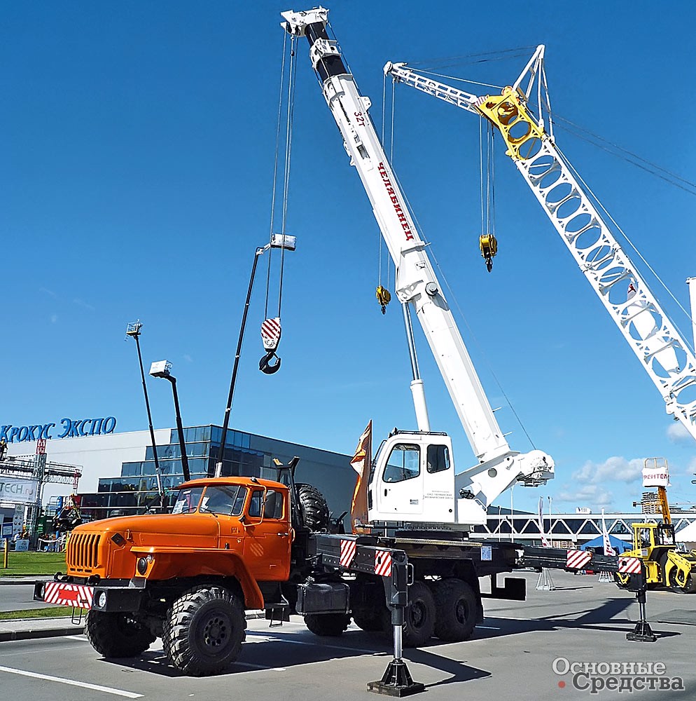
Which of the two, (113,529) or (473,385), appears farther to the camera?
(473,385)

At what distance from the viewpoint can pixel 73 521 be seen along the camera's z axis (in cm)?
2720

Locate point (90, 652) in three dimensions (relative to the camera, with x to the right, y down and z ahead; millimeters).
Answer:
(-4040, 4744, 11203)

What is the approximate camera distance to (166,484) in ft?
172

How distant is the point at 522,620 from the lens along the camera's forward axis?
58.4 feet

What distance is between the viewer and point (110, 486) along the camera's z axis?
185 feet

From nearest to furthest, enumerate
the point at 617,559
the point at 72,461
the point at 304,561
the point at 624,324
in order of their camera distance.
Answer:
the point at 304,561, the point at 617,559, the point at 624,324, the point at 72,461

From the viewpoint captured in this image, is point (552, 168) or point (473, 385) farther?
point (552, 168)

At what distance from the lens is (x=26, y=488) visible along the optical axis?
204 feet

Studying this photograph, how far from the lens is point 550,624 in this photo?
54.9ft

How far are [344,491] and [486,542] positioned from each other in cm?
5010

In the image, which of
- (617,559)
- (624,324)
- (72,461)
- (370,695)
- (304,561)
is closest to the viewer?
(370,695)

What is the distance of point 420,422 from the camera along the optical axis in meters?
16.0

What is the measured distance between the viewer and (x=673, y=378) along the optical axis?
21.7 meters

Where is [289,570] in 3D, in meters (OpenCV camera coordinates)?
(-0.93, 3.48, 11.31)

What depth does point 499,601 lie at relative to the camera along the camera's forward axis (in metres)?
25.0

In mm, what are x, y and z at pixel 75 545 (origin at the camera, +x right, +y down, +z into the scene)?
(-3858, 2758, 10094)

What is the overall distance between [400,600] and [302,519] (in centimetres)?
298

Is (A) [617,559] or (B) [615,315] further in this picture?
(B) [615,315]

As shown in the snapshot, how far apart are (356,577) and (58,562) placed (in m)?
25.8

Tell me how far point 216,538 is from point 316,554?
6.41 feet

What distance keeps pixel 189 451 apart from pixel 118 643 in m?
42.1

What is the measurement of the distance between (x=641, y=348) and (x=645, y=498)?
8.09 m
